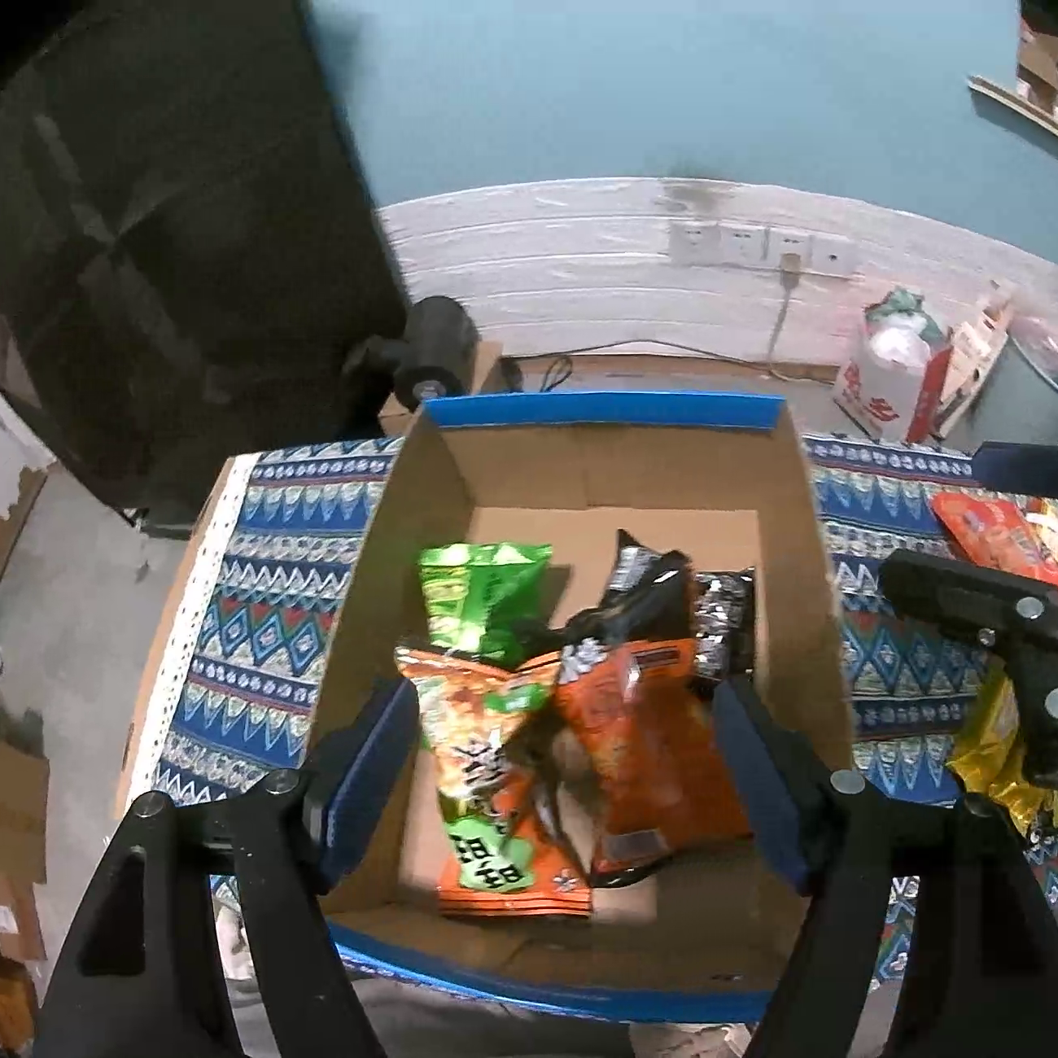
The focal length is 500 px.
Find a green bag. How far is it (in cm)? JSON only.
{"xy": [481, 599], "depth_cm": 27.7}
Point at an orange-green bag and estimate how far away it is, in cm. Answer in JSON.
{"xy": [485, 766], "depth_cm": 20.3}
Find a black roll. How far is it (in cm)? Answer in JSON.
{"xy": [436, 351], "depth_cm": 77.5}
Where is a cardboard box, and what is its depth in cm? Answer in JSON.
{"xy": [810, 562], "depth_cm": 21.9}
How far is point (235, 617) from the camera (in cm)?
36.0
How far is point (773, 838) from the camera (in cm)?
7.0
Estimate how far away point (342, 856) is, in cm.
6.6
